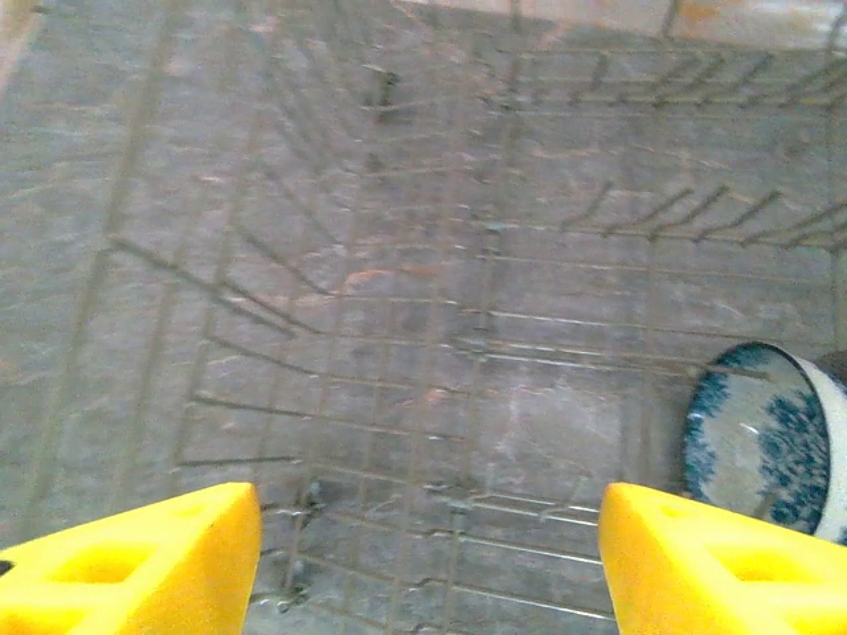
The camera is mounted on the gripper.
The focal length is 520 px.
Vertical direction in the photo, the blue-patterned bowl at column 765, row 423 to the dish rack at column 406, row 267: up.
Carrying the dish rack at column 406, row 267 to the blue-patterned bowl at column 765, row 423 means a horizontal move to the right in the frame.
